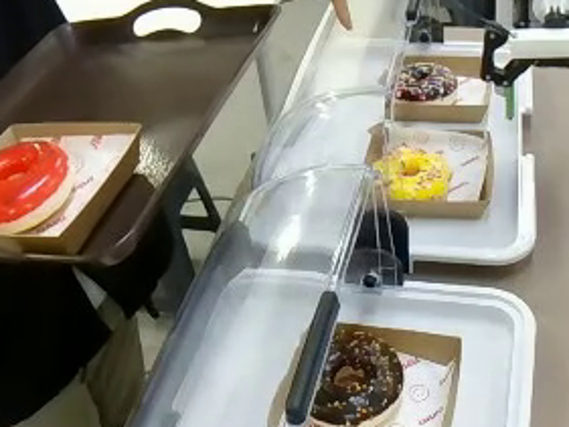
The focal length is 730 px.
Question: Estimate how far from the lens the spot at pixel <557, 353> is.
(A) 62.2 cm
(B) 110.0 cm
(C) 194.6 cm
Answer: A

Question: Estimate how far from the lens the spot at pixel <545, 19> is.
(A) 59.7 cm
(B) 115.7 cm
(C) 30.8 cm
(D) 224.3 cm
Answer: A

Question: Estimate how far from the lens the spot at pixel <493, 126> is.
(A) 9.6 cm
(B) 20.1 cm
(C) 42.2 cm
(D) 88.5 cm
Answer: D

